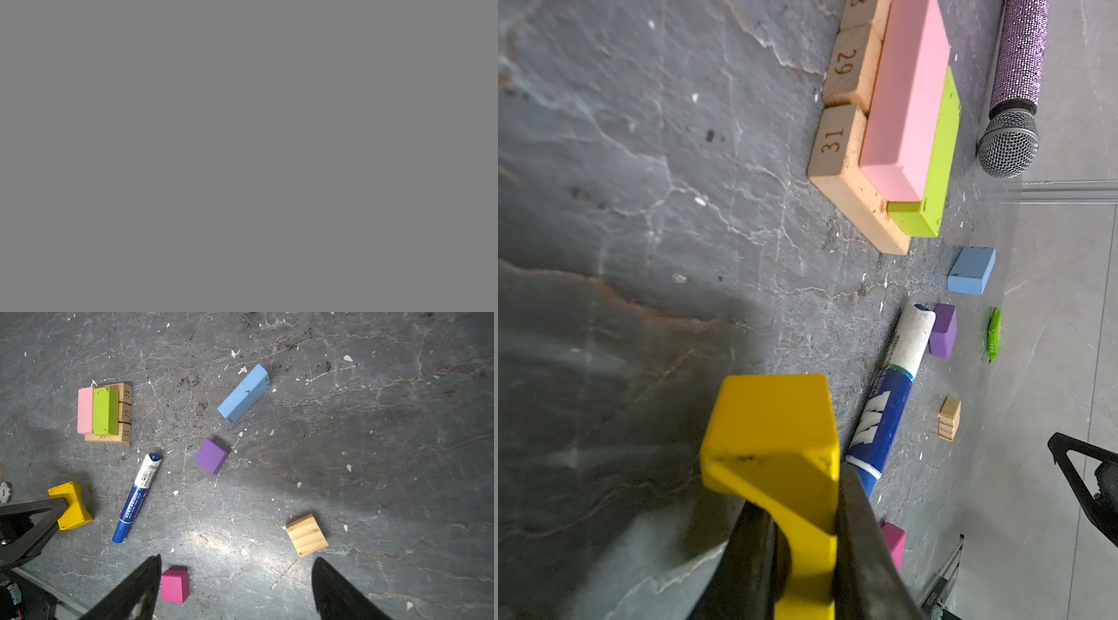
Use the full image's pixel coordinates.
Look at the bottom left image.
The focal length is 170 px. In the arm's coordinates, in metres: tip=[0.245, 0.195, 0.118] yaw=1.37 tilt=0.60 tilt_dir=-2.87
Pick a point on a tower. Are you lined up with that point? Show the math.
Tower: pixel (107, 413)
Spot straight below the gripper: (263, 519)
Offset right in the picture ≈ -0.202 m
Offset up in the picture ≈ 0.126 m
Picture right, in the arm's axes = (cos(yaw), sin(yaw)) = (cos(1.37), sin(1.37)) = (0.199, 0.980)
Picture up, in the arm's axes = (-sin(yaw), cos(yaw)) = (-0.980, 0.199)
Move = offset right × picture right + offset up × picture up = -0.202 × (0.199, 0.980) + 0.126 × (-0.980, 0.199) = (-0.164, -0.173) m
Target = tip + move = (0.245, 0.195) + (-0.164, -0.173) = (0.081, 0.022) m
Distance to move = √((-0.164)² + (-0.173)²) = 0.238 m
Lined up (within 0.02 m)? 0.238 ≥ 0.02, so no
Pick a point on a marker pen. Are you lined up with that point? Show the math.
Marker pen: pixel (137, 495)
Spot straight below the gripper: (263, 519)
Offset right in the picture ≈ -0.162 m
Offset up in the picture ≈ 0.023 m
Picture right, in the arm's axes = (cos(yaw), sin(yaw)) = (cos(1.37), sin(1.37)) = (0.199, 0.980)
Picture up, in the arm's axes = (-sin(yaw), cos(yaw)) = (-0.980, 0.199)
Move = offset right × picture right + offset up × picture up = -0.162 × (0.199, 0.980) + 0.023 × (-0.980, 0.199) = (-0.055, -0.154) m
Target = tip + move = (0.245, 0.195) + (-0.055, -0.154) = (0.190, 0.041) m
Distance to move = √((-0.055)² + (-0.154)²) = 0.164 m
Lined up (within 0.02 m)? 0.164 ≥ 0.02, so no
